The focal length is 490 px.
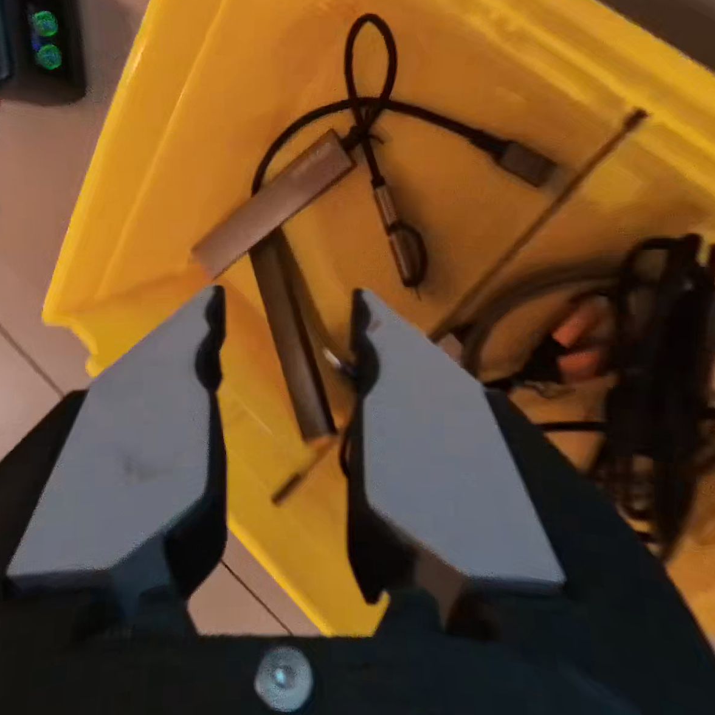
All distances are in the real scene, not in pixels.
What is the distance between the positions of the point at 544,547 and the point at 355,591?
17.0 cm

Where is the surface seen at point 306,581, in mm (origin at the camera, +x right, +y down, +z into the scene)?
(-24, 95, 213)

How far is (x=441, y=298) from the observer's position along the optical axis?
0.252m

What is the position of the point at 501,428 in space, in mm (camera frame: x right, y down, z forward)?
(24, 12, 90)

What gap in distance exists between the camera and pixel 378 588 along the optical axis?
7.8cm

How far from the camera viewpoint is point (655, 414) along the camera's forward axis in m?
0.202

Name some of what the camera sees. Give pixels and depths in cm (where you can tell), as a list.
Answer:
- thin divider [592, 164]
- slim metal hub [293, 342]: 25.8 cm
- thin black cable [369, 57]

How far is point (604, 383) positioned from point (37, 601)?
23.6cm

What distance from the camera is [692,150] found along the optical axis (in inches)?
5.76

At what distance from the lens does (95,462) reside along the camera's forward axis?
74 millimetres

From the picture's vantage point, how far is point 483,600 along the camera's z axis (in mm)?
65

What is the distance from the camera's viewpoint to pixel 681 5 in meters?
0.193

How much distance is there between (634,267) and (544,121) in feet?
0.233

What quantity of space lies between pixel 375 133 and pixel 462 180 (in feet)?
0.162

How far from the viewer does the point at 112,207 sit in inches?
8.11
